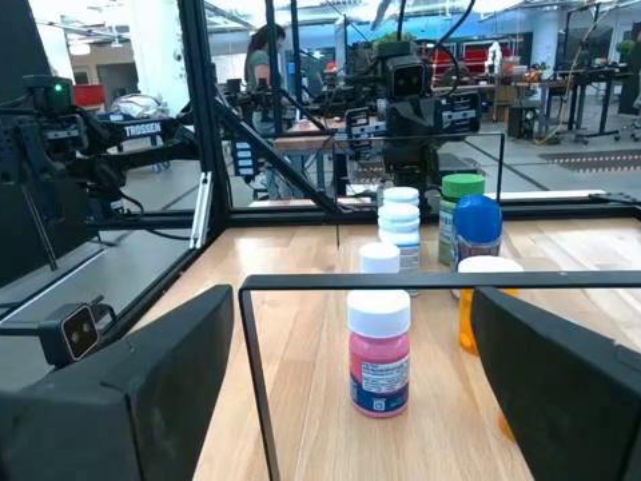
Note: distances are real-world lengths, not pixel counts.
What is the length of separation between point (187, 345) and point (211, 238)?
0.756 meters

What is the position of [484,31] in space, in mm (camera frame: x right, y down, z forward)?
(1653, -2115, 4380)

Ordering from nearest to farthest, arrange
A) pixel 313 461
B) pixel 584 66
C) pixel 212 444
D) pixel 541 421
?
pixel 541 421, pixel 313 461, pixel 212 444, pixel 584 66

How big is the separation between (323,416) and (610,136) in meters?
5.298

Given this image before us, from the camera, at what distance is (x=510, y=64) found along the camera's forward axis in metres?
4.406

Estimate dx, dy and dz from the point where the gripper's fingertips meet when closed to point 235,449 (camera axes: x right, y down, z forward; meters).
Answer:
(-0.071, 0.139, 0.212)

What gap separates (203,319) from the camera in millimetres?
86

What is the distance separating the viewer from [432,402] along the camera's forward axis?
0.969ft

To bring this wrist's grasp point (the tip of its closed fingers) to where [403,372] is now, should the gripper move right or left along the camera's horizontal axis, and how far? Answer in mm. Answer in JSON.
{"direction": "right", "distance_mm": 45}

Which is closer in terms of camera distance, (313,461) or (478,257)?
(313,461)

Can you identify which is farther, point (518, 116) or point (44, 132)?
point (518, 116)

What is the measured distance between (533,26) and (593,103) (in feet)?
3.436

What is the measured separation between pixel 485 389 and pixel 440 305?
127mm

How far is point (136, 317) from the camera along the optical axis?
540mm

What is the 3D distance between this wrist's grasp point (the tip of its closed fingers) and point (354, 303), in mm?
157

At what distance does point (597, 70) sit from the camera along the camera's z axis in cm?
425.1

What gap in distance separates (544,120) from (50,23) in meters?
4.706

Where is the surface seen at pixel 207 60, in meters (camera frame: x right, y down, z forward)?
(-0.187, -0.297, 0.706)

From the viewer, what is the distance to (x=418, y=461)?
0.250 meters

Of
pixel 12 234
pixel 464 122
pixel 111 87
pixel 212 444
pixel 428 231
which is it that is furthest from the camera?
pixel 111 87

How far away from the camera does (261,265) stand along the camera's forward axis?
0.666m

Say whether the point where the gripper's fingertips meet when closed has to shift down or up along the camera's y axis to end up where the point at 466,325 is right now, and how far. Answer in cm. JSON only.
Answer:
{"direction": "down", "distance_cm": 4.9}

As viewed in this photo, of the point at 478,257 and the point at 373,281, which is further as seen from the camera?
the point at 478,257

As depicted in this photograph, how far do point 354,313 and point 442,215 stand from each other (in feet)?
0.855

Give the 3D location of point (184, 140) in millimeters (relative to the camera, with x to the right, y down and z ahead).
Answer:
(-263, -193, 828)

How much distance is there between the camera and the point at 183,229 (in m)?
0.819

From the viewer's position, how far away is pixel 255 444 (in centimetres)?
32.6
